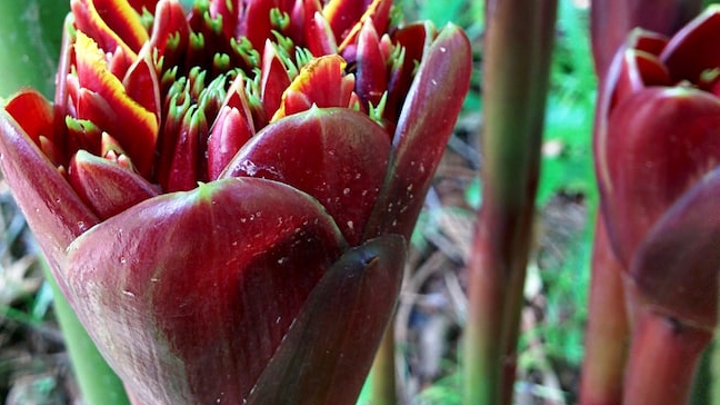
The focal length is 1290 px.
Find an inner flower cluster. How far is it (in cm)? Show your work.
Location: (220, 66)
Edges: (57, 99), (430, 29)
Apparent size = √((430 - 57)² + (99 - 29)²) = 380 px
True size ≈ 8.0 cm
Distance from the camera = focal length × true size / apparent size = 1290 × 8.0 / 380 = 27.2 cm
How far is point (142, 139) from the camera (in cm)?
26.3
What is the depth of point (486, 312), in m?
0.375
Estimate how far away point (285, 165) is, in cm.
24.8
